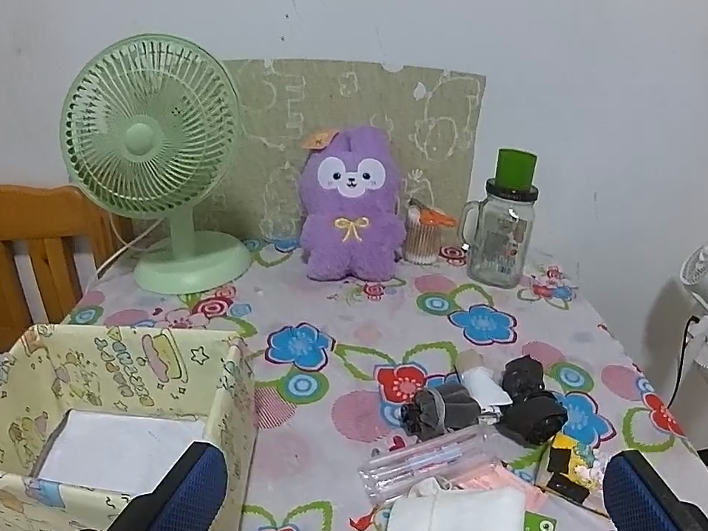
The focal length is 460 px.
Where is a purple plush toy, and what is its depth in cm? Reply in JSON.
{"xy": [352, 232], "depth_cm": 57.0}
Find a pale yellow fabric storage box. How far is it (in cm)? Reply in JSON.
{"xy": [60, 368], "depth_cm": 29.3}
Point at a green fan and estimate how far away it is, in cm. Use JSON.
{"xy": [150, 112], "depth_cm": 37.1}
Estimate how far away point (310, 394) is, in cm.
40.4
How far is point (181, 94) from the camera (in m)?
0.378
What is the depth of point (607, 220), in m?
0.747
